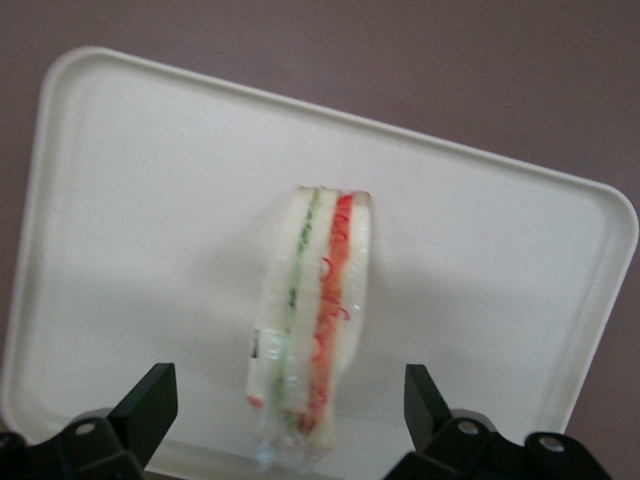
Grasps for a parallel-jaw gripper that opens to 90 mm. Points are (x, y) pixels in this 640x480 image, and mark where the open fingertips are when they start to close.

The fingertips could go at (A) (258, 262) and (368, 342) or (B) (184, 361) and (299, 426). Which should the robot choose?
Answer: A

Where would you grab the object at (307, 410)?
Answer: [[242, 307], [375, 325]]

